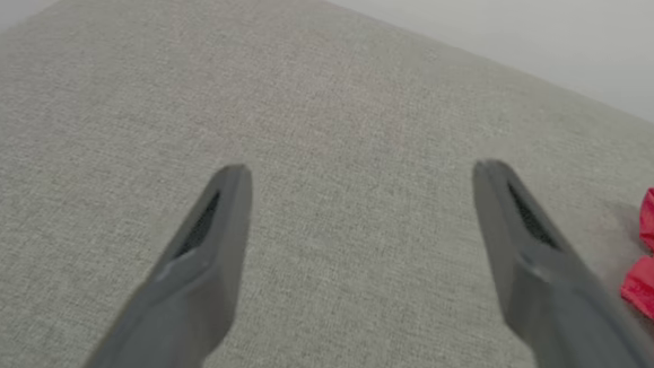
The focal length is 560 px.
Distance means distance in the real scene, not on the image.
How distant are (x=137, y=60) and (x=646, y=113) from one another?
1.881ft

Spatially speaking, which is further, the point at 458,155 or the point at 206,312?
the point at 458,155

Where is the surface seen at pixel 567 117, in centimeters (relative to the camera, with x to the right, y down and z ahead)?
(18.3, -4.9, 41.0)

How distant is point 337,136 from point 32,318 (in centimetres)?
17.4

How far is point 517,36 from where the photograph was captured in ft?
1.99

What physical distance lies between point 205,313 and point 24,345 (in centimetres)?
16.7

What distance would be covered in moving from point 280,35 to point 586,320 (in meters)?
0.37

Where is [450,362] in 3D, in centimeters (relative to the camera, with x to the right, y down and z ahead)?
(5.1, 7.3, 24.0)

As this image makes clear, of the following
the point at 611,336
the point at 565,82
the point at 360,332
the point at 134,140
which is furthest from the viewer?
the point at 565,82

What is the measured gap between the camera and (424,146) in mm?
338

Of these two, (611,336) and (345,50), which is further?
(345,50)

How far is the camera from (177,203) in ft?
0.89

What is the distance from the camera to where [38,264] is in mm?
238

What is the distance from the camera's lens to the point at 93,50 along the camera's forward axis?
1.162 ft

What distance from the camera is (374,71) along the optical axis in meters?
0.40

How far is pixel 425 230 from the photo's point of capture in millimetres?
286

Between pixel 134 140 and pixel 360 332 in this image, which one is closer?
pixel 360 332

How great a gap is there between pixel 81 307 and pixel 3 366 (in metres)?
0.03

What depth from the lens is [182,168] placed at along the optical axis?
0.29 meters

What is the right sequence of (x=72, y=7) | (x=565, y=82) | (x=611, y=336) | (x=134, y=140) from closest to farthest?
(x=611, y=336)
(x=134, y=140)
(x=72, y=7)
(x=565, y=82)

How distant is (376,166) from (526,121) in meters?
0.14

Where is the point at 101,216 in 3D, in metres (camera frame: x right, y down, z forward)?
(-0.100, 0.014, 0.259)

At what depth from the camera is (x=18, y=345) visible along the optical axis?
0.712 ft
